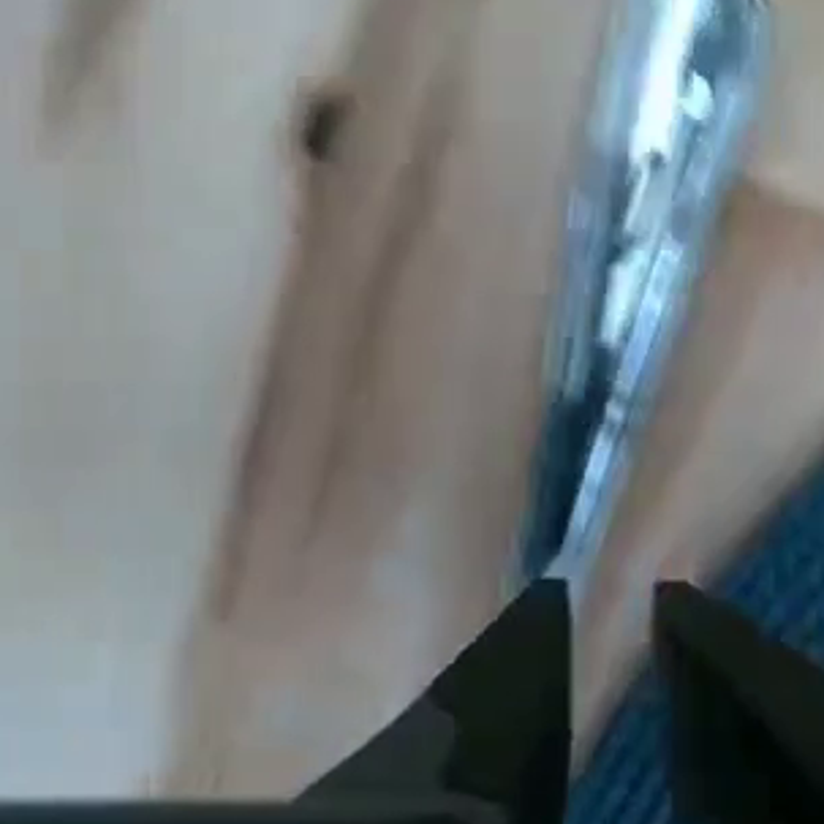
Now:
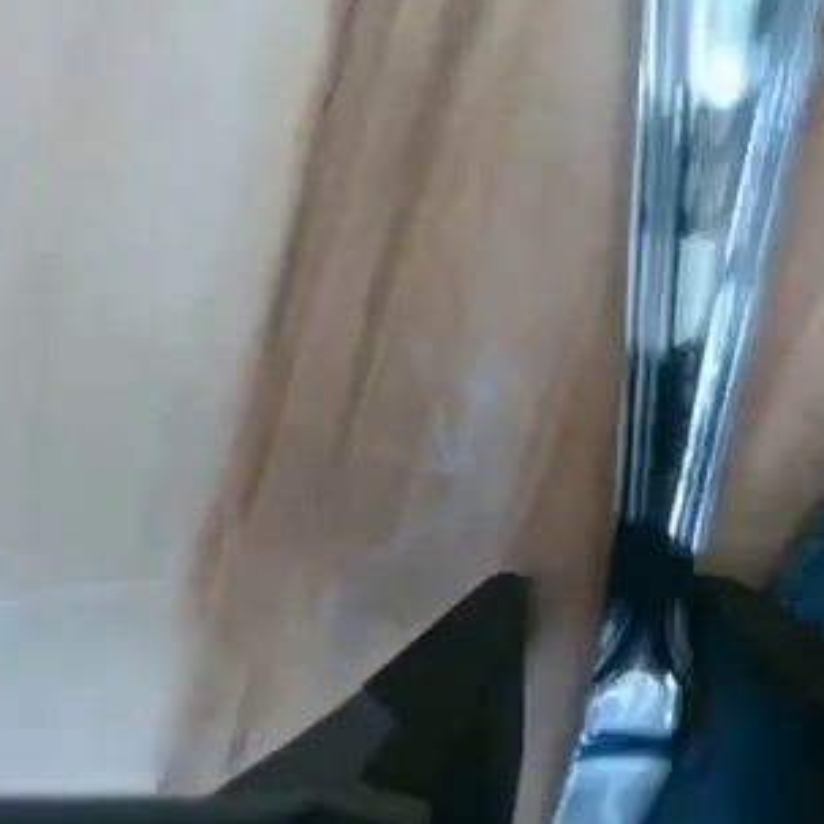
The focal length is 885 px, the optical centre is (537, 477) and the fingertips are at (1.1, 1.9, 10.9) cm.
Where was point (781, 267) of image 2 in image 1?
[656, 425]
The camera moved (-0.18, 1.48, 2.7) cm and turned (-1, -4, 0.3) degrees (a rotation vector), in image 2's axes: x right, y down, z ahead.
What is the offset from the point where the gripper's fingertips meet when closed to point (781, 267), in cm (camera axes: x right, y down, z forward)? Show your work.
Match in image 1: (656, 425)
Lens distortion: small
With the camera's turn undone = (656, 425) rotated by (1, 4, -0.3) degrees = (719, 408)
Parallax in y = 408 − 267 = 141 px
Pixels from centre = 408 − 477 = -69 px
Depth = (focal length × move down − pixels from centre × move ahead) / parallax = (885 × 1.48 − (-69) × 2.7) / 141 = (1309.8 − (-186.3)) / 141 = 1496.1 / 141 = 10.6 cm
Right of the camera = (x − centre x) × depth / focal length = (781 − 537) × 10.6 / 885 = 2.9 cm
Down from the camera = (y − centre y) × depth / focal length = (267 − 477) × 10.6 / 885 = -2.5 cm
From the fingertips = (right, down, depth) − fingertips = (2.9, -2.5, 10.6) − (1.1, 1.9, 10.9) = (1.8, -4.4, -0.3) cm
Between the fingers? no
